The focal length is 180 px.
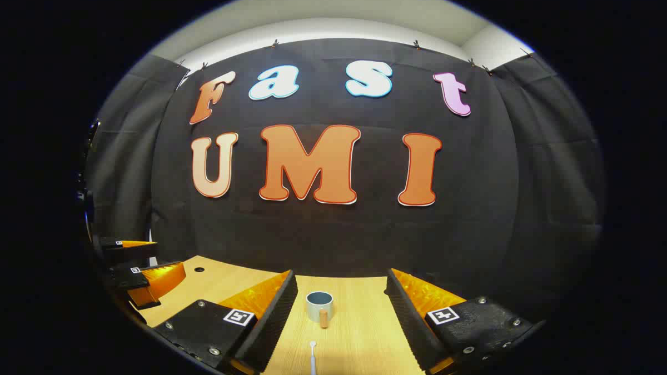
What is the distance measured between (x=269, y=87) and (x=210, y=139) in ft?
1.182

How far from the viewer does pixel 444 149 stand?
54.3 cm

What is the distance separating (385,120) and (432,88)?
1.017ft

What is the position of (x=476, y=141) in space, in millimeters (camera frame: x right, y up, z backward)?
(571, 220, -526)

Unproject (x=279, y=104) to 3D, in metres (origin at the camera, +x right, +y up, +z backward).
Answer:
(-0.209, 0.367, -0.604)

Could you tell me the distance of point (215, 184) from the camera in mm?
609

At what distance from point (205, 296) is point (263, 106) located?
31.92 inches

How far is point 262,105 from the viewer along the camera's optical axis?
0.611 m

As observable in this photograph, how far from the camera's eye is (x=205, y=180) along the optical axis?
610 mm

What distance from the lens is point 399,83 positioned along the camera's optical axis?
0.560 metres

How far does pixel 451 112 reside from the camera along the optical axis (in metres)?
0.538

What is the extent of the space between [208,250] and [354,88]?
1014 mm

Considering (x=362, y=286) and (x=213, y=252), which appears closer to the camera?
(x=362, y=286)

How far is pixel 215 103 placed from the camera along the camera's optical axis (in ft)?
2.080

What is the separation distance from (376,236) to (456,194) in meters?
0.349

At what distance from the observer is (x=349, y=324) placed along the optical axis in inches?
12.78

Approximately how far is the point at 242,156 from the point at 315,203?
0.343 meters

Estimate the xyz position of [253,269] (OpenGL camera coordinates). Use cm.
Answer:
(-34.4, -38.9, -63.0)

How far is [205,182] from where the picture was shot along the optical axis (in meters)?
0.610
